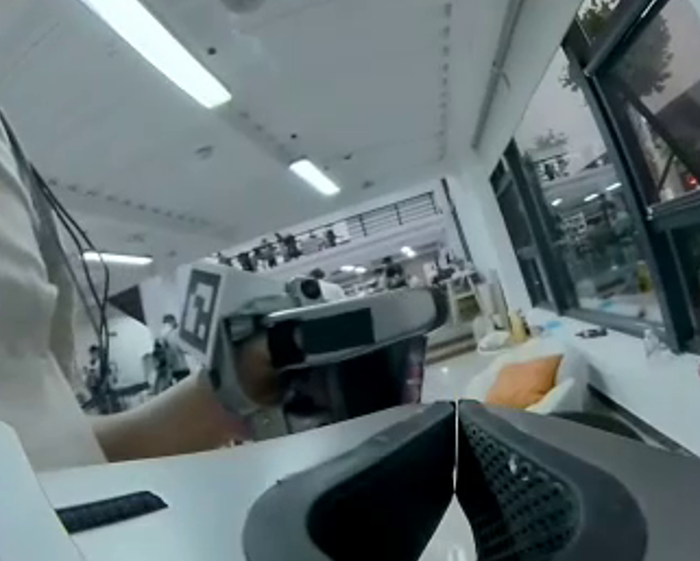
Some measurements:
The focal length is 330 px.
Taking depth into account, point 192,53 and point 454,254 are 12.6 feet apart.
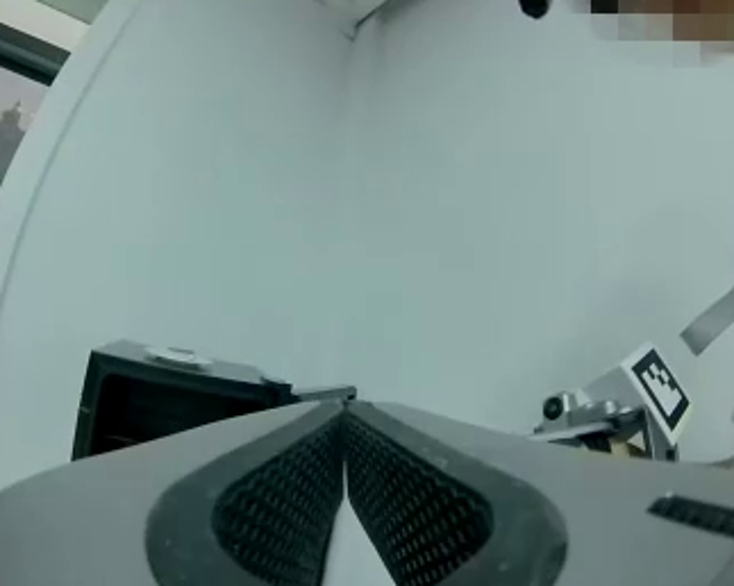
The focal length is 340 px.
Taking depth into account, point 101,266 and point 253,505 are 3.2 feet apart.
